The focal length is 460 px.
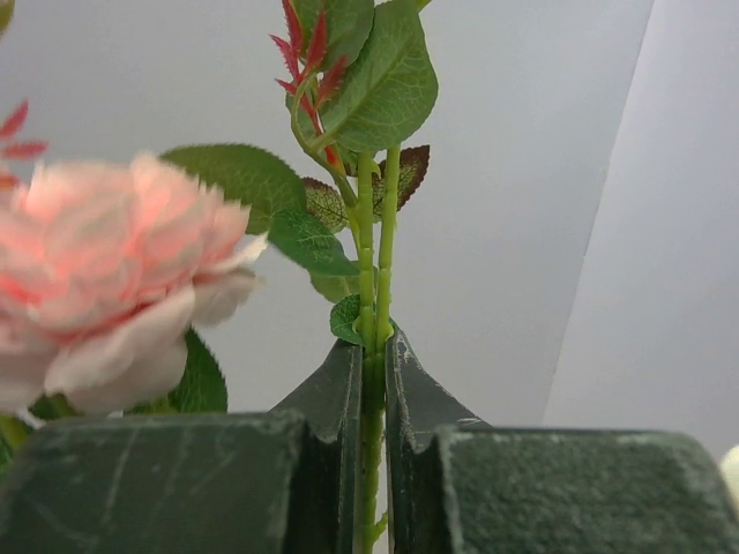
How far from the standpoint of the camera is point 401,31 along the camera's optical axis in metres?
0.116

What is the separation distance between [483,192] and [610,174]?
0.192 m

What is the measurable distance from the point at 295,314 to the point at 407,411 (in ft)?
1.299

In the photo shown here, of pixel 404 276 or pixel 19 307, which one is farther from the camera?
pixel 404 276

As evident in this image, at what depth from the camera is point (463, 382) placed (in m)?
0.569

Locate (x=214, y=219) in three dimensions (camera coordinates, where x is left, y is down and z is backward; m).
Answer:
(0.042, -0.016, -0.115)

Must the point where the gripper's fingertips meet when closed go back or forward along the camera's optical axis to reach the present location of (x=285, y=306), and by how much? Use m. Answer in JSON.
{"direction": "forward", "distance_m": 0.311}

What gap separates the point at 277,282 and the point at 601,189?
43.4cm

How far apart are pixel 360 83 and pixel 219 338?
368 mm

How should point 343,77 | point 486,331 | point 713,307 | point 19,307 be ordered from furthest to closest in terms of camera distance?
point 486,331 > point 713,307 > point 343,77 > point 19,307

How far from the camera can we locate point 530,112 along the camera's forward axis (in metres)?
0.530

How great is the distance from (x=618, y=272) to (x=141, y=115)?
54.1 cm

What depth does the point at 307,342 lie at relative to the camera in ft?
1.562

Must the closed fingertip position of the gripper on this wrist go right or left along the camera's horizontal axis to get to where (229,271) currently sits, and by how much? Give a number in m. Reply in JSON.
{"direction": "left", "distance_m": 0.038}

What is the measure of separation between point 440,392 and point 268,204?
76mm

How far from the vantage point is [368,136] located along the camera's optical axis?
124mm

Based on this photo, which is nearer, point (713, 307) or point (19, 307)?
point (19, 307)

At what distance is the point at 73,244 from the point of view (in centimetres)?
9.3

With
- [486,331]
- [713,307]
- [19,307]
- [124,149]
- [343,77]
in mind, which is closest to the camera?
[19,307]

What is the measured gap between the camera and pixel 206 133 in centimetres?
40.3

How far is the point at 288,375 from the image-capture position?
475mm

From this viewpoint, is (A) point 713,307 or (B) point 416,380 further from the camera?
(A) point 713,307

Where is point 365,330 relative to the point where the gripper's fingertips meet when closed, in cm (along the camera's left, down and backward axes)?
(0.2, -0.5, 2.2)

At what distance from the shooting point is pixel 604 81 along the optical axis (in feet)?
1.844

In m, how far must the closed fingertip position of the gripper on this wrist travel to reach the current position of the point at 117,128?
0.345

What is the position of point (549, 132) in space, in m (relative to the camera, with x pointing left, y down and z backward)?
(-0.206, -0.184, -0.546)

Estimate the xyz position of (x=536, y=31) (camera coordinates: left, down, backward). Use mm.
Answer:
(-179, -287, -511)
